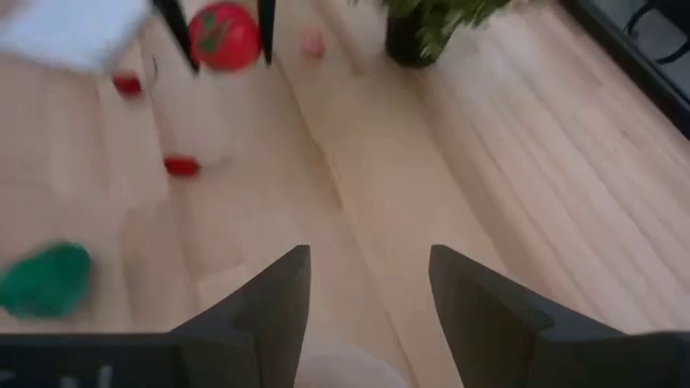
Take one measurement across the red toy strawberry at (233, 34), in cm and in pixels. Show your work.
Actual size ≈ 4.4 cm
Opposite edges: (191, 40), (258, 32)
Size in the image = sqrt((258 - 191)^2 + (40 - 32)^2) = 67 px
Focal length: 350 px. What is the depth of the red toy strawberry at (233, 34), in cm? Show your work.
Depth = focal length * actual size / size in the image = 350 * 4.4 / 67 = 23.0 cm
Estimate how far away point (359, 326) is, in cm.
27.3
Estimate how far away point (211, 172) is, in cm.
32.3
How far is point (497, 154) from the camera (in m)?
0.354
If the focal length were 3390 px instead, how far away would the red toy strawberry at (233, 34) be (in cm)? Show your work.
Depth = focal length * actual size / size in the image = 3390 * 4.4 / 67 = 222.6 cm
